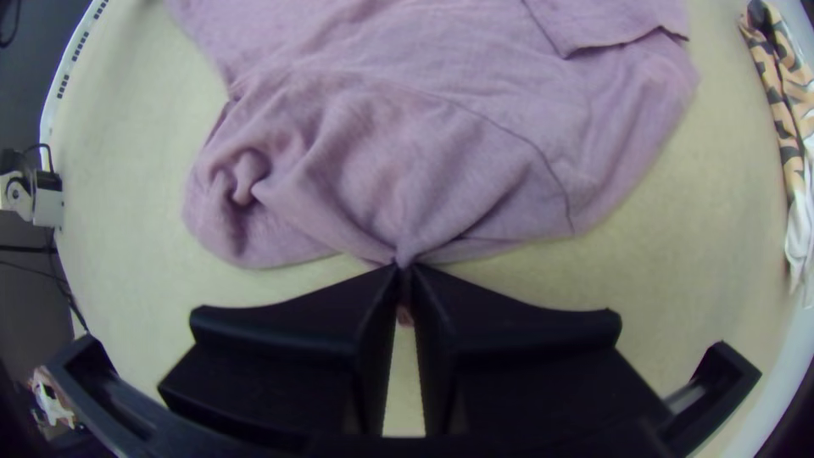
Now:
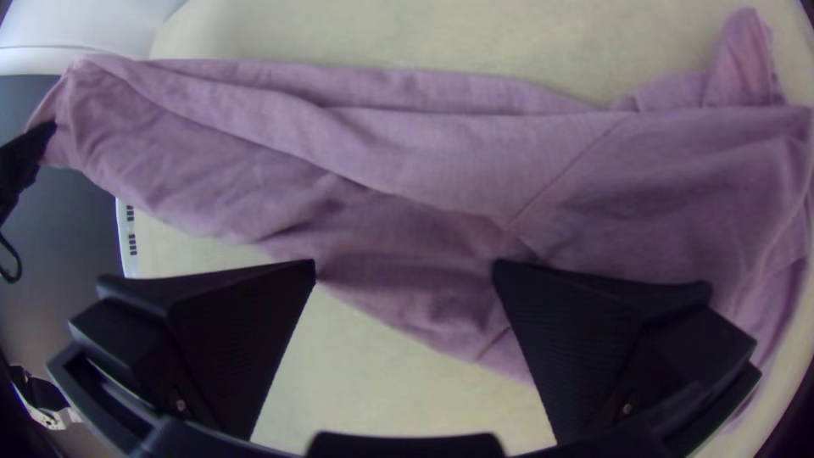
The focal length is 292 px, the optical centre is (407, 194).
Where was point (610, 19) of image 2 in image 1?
out of view
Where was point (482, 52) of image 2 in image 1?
out of view
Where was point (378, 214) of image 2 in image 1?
out of view
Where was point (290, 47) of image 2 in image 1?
out of view
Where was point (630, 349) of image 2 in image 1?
on the gripper
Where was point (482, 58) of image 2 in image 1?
out of view
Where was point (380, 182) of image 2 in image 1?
out of view
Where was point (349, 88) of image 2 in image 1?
out of view
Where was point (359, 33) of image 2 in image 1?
out of view
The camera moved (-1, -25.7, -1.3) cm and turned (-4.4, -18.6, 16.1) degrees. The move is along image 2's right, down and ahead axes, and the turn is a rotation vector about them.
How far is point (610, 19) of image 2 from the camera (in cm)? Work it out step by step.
Match in image 1: out of view, so can't triangulate
Depth by eye ≈ 8.2 cm
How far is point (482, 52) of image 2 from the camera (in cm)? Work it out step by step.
Match in image 1: out of view, so can't triangulate
Depth by eye ≈ 10.8 cm
